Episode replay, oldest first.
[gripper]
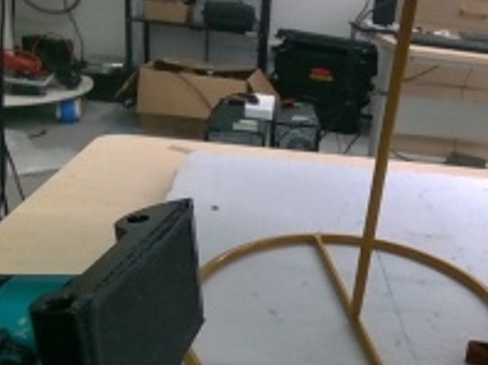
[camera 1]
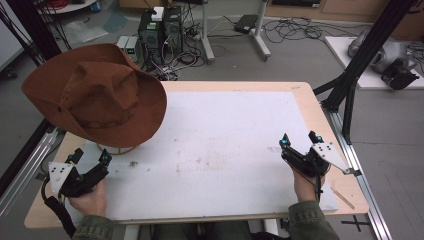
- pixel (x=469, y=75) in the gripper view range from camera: 2.52 meters
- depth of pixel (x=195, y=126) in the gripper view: 2.74 meters
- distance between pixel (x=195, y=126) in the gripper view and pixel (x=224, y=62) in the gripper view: 0.69 meters
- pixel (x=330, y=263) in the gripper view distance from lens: 0.28 meters
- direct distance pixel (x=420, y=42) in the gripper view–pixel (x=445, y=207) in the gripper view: 1.28 meters
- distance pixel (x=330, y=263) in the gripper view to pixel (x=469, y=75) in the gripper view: 2.54 meters
